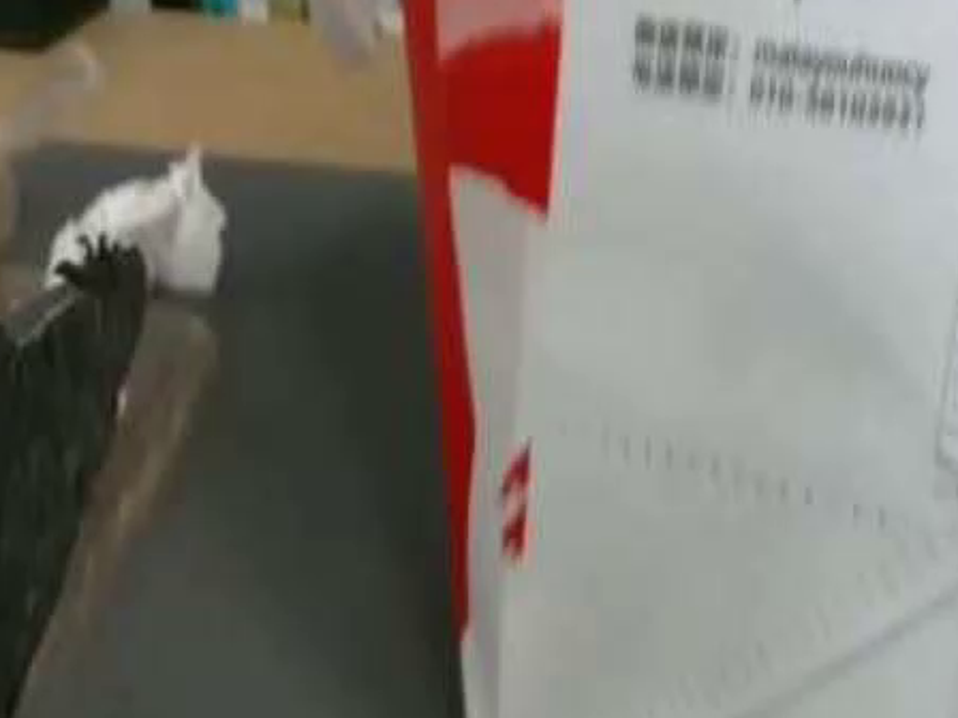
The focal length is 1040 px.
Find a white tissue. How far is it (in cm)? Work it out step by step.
Location: (170, 214)
Endpoints: (85, 208), (223, 226)
Apparent span = √((223 − 85)² + (226 − 208)²) = 139 px
Actual span ≈ 6.5 cm
Distance from the camera = focal length × actual span / apparent span = 1040 × 6.5 / 139 = 48.6 cm
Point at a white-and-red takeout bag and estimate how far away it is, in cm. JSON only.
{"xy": [796, 18], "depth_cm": 20.6}
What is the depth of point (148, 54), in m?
0.754
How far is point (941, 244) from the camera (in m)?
0.205
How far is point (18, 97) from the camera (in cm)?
71.7
